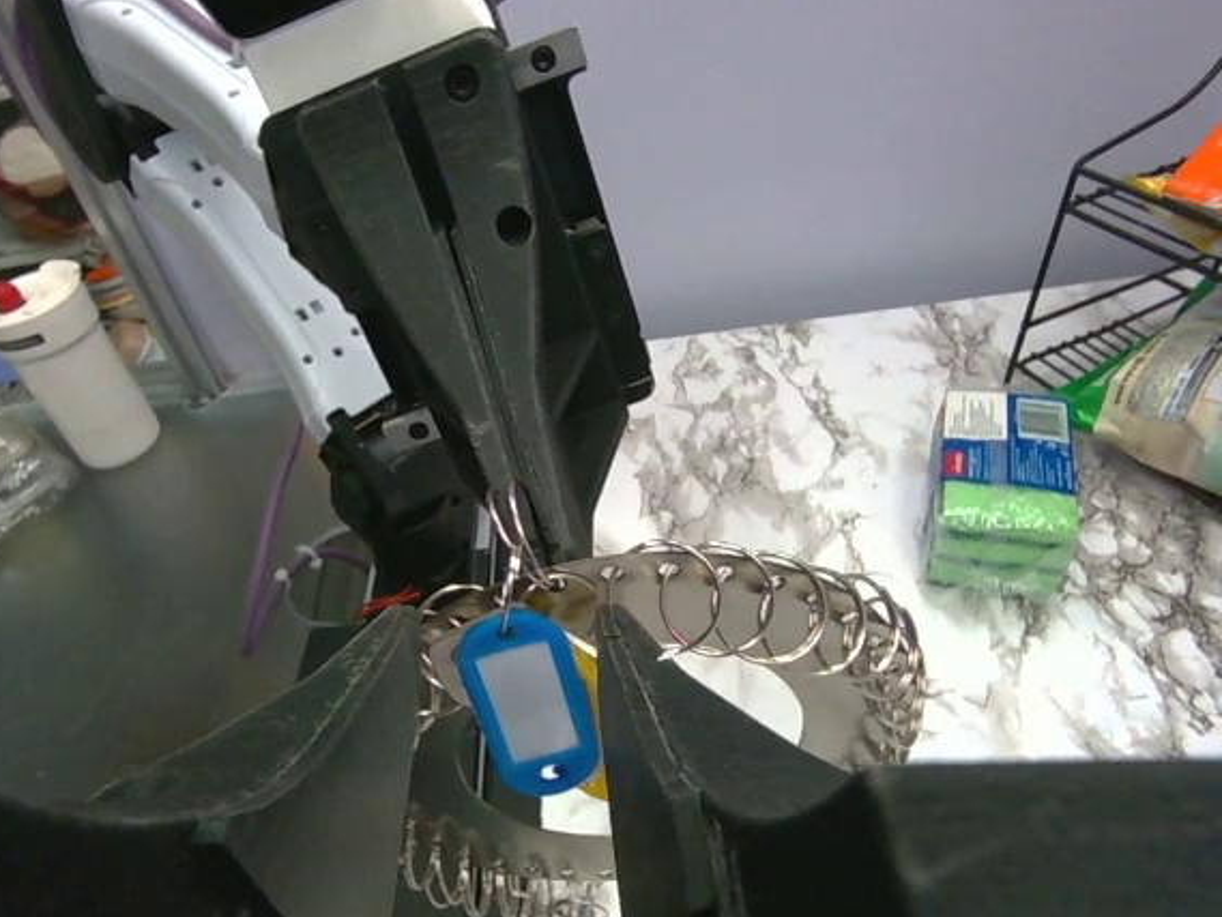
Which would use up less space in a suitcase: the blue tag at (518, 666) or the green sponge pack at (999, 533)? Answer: the blue tag
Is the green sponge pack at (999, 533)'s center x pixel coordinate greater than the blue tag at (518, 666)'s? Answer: yes
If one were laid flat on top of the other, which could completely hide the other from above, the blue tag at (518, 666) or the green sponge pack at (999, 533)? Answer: the green sponge pack
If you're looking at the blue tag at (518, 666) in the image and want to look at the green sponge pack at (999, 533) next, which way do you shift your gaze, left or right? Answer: right
